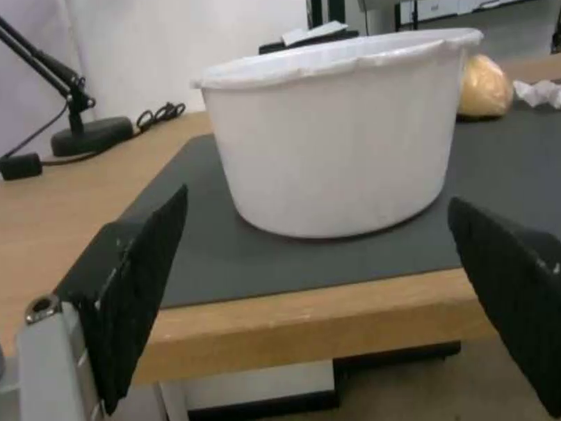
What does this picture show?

It shows a gripper's view of a white tub on a dark mat on a wooden table, with a few other items around it.

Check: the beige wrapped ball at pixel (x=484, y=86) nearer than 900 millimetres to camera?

yes

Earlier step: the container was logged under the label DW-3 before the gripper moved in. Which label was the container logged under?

DW-3

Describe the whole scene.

A large white tub sits on a dark grey mat on a wooden table, with two black gripper fingers at the left and right edges of the view. Behind the tub on the right are a yellowish-beige rounded object and something white and crumpled. A black lamp-like stand with a cable is on the left, in front of a pale wall.

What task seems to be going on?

The open gripper seems to be approaching the white container, though the exact task isn't clear.

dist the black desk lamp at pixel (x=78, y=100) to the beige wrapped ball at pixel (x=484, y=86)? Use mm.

approximately 665 millimetres

